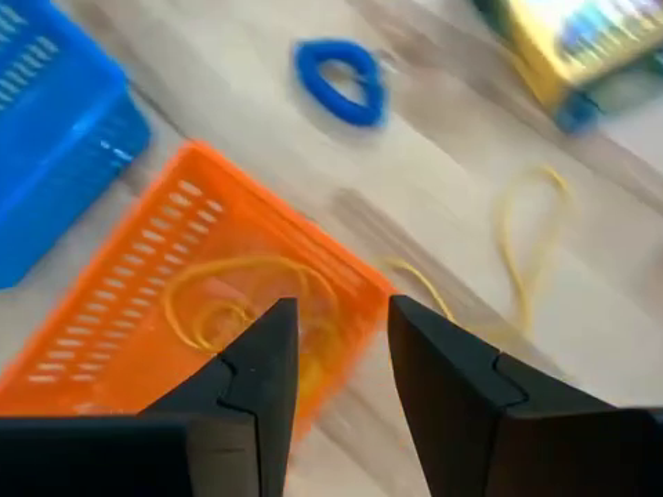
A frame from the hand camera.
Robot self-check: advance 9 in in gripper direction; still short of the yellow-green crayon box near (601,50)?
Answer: No
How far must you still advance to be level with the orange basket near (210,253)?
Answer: I'd say 12.8 cm.
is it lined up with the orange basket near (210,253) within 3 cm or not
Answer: No
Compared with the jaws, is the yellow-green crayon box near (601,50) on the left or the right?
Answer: Right!
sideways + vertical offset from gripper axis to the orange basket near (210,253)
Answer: The sideways and vertical offset from the gripper's axis to the orange basket near (210,253) is 6.3 cm to the left and 3.2 cm down.
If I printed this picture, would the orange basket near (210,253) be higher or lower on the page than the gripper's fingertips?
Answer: In the picture, the orange basket near (210,253) appears higher than the gripper's fingertips.
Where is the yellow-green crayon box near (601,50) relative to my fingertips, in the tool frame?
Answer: The gripper should go 12.2 cm to the right, 6.8 cm up and 12.3 cm forward.
